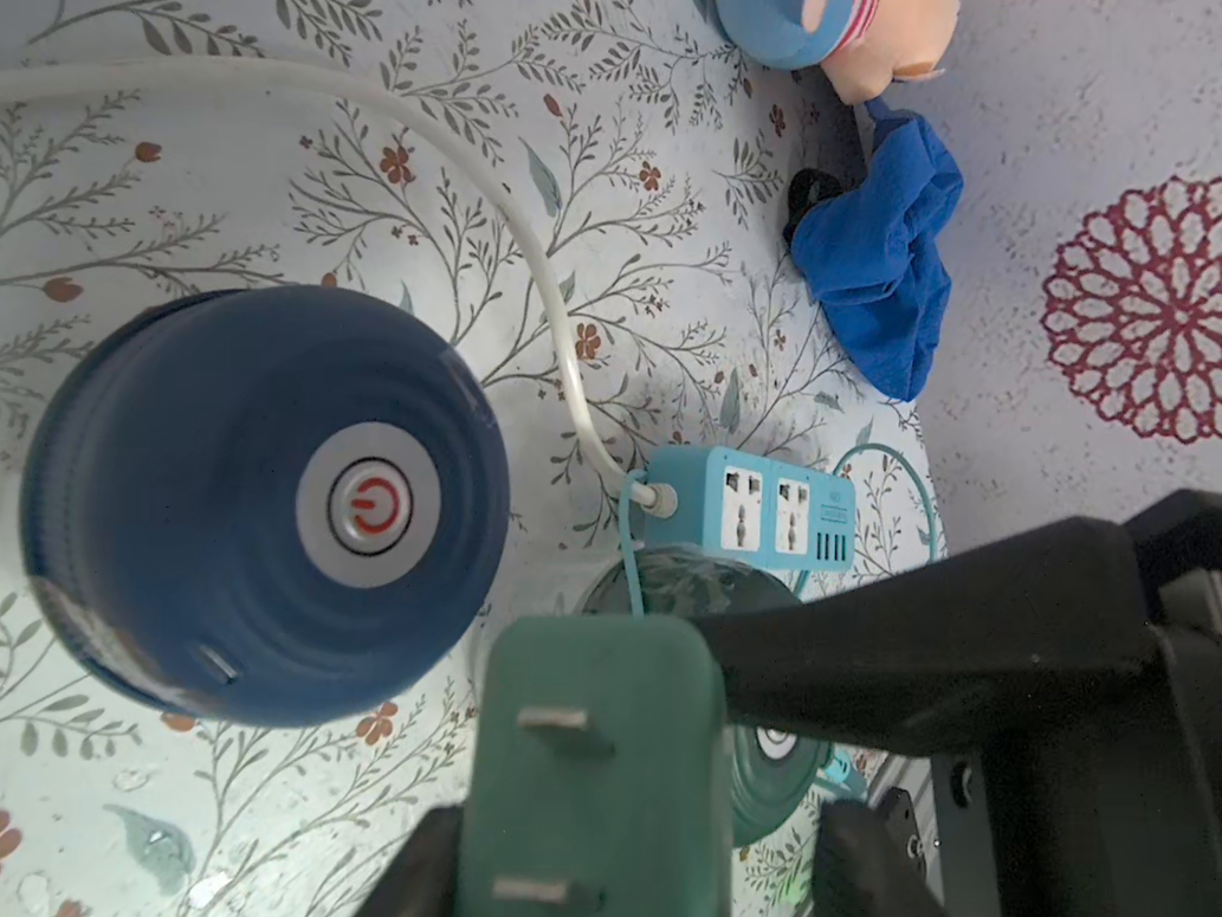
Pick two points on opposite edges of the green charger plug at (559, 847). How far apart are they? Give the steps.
Physical size ≈ 2.7 cm
Edges: (461, 835), (728, 868)
Apparent size = √((728 - 461)² + (868 - 835)²) = 269 px
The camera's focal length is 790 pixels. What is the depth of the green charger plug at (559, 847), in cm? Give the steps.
Distance from the camera = focal length · physical size / apparent size = 790 · 2.7 / 269 = 7.9 cm
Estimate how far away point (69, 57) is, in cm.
21.4
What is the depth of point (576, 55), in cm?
34.6
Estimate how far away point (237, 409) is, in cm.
13.7
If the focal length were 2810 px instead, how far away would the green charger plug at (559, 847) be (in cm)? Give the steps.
Distance from the camera = focal length · physical size / apparent size = 2810 · 2.7 / 269 = 28.2 cm
